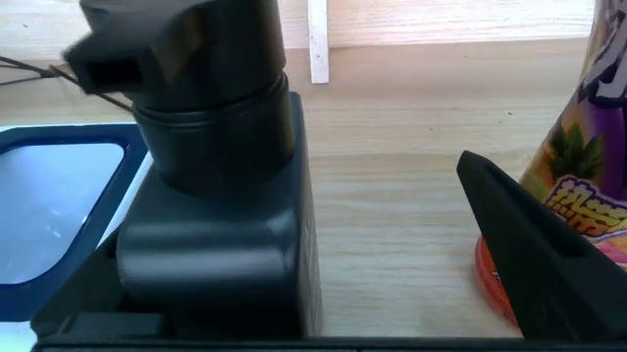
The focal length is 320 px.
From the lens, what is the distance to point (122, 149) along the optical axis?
5.79 inches

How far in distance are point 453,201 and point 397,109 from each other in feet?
0.363

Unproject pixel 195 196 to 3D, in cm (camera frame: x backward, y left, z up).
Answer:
(-6.6, 2.4, -0.4)

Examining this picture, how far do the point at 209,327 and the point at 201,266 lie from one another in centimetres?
1.7

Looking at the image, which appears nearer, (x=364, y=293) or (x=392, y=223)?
(x=364, y=293)

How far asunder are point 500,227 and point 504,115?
0.201 metres

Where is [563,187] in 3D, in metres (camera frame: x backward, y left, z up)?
(-0.104, -0.081, -0.003)

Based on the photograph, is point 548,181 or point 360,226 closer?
point 548,181

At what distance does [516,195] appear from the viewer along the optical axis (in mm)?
97

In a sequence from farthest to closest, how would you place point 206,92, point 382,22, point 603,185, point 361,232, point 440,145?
point 382,22 > point 440,145 > point 361,232 > point 603,185 > point 206,92

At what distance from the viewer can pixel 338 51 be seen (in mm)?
381

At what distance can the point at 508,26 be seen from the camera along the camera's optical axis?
35.7 centimetres

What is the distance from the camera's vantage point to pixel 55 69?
410 millimetres

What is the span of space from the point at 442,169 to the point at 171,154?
19.9cm

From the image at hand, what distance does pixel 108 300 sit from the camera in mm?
67

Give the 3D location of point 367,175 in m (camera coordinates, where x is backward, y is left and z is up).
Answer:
(-0.225, -0.038, 0.001)

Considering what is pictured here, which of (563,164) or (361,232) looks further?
(361,232)

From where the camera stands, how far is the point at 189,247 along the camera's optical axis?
5.9 cm

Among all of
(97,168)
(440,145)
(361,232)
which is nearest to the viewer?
(97,168)

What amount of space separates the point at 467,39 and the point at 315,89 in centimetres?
19.5

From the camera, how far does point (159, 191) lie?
0.068 meters

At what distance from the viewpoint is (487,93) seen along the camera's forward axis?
0.286 metres

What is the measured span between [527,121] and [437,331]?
0.192 meters
